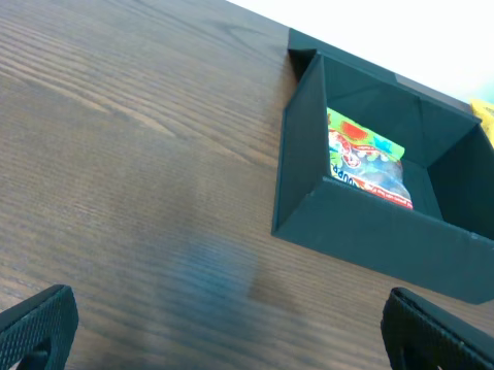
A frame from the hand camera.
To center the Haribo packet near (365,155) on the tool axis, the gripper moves 14.1 centimetres to the right and 4.9 centimetres down.
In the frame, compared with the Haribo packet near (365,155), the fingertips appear lower.
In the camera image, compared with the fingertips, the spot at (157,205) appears higher.
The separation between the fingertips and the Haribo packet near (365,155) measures 29.0 centimetres.
